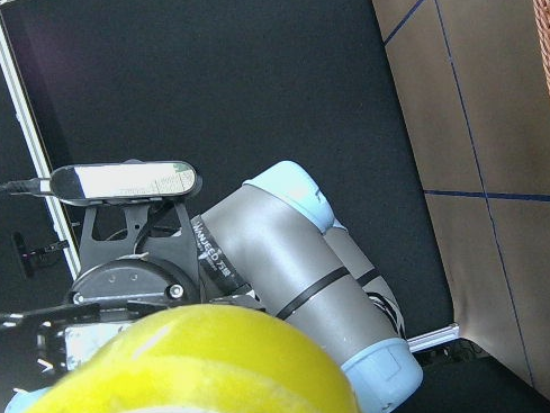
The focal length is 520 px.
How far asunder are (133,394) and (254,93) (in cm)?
132.5

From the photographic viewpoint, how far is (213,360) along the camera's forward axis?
12.1 centimetres

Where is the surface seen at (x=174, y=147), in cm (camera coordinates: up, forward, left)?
(15.5, 141.0, 26.5)

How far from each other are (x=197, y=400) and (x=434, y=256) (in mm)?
1376

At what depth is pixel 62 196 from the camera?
1.136ft

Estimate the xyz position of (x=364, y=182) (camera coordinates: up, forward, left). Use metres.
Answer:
(0.064, 1.405, -0.245)

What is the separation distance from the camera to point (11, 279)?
135.7 cm

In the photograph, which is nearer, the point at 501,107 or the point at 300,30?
the point at 501,107

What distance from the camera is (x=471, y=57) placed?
878 mm

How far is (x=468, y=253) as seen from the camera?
116.8 centimetres

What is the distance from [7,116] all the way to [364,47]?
3.058ft

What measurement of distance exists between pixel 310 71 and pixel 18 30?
754 mm

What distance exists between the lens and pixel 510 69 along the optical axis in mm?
760

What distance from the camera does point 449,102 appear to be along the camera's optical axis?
1.030 metres

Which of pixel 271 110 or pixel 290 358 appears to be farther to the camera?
pixel 271 110

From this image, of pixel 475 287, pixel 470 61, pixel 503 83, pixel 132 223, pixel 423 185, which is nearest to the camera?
pixel 132 223

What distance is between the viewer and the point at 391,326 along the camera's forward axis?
0.459 m

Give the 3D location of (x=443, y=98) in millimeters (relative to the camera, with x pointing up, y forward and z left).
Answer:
(222, 1056, -346)

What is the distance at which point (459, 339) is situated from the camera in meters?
1.382

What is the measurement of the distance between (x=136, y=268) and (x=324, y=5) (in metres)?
1.212

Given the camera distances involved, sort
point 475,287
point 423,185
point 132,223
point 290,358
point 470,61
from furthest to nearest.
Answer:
point 423,185 > point 475,287 > point 470,61 > point 132,223 > point 290,358

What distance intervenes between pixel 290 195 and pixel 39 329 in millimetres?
230

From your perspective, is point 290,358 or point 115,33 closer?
point 290,358
